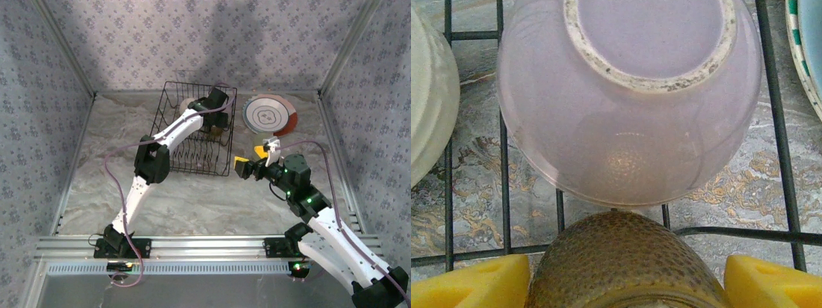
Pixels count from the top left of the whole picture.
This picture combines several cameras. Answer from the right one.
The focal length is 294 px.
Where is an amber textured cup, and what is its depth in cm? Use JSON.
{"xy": [620, 265], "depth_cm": 7.7}
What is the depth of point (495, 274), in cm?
7.5
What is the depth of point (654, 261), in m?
0.078
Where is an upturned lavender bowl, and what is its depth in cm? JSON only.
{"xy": [634, 93], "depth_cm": 8.2}
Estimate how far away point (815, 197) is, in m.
0.177
